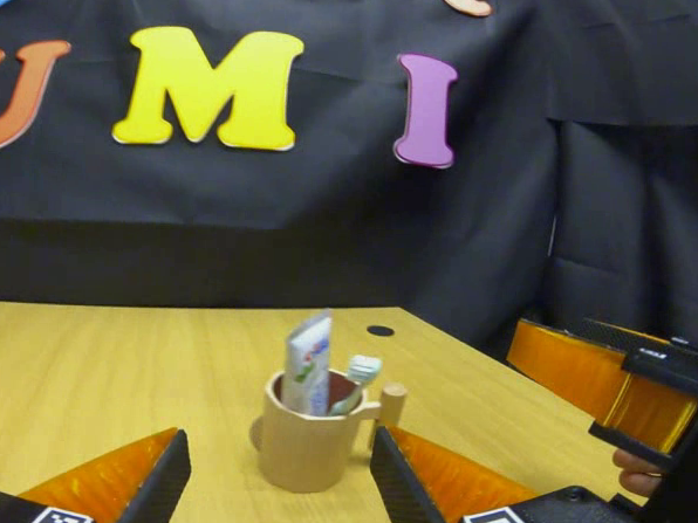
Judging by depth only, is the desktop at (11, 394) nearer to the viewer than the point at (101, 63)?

Yep.

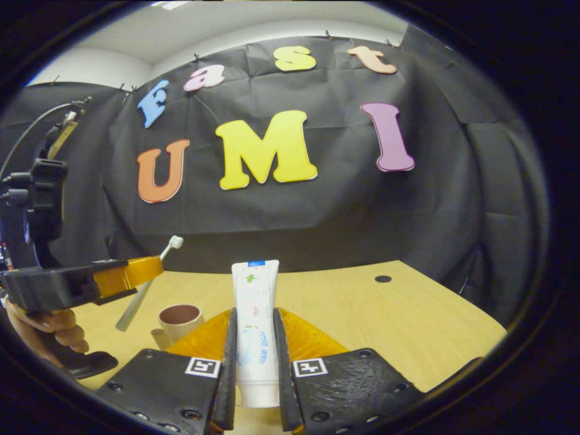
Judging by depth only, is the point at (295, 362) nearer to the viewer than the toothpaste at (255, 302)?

Yep.

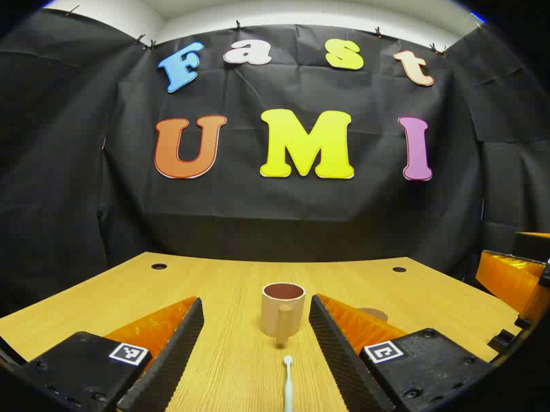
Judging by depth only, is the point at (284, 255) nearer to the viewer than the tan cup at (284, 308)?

Nope.

